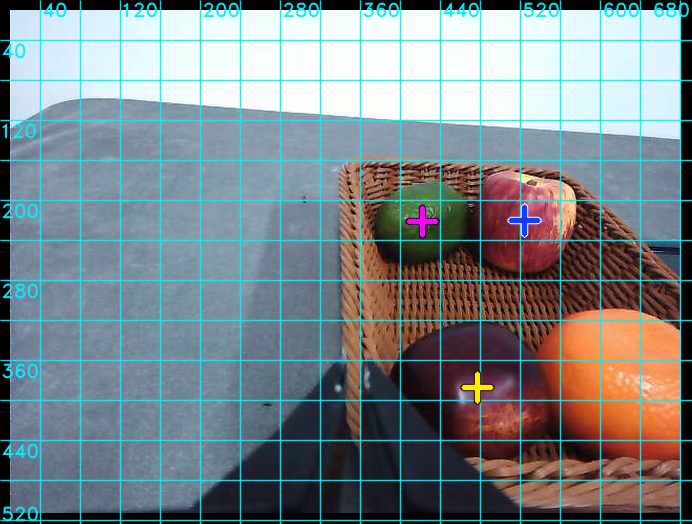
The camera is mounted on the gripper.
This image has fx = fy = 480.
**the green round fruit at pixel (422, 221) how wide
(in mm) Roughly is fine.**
72 millimetres

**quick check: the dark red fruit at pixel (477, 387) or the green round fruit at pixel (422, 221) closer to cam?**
The dark red fruit

